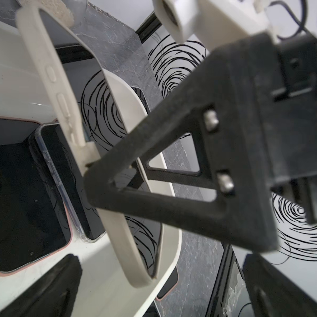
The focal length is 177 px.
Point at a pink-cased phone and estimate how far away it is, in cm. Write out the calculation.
Pixel: (19, 191)
Edges: (1, 117), (34, 263)
Span in the image = √((34 - 1)² + (263 - 117)²) = 150 px
Real span ≈ 14.8 cm
Distance from the camera = focal length × real span / span in the image = 177 × 14.8 / 150 = 17.5 cm
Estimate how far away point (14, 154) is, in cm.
19.2
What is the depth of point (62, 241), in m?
0.203
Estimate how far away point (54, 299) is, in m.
0.077
